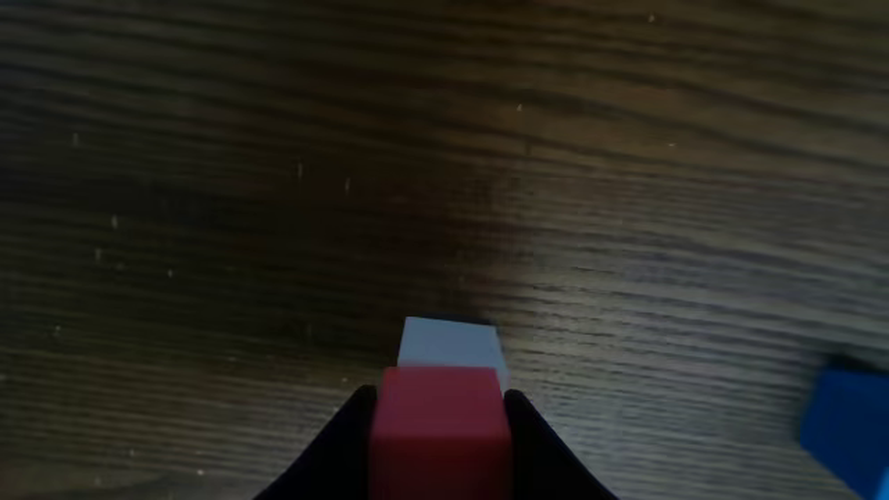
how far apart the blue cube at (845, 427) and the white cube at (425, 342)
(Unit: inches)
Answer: 4.6 inches
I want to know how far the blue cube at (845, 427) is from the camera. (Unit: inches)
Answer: 4.8 inches
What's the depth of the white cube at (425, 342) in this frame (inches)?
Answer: 4.7 inches
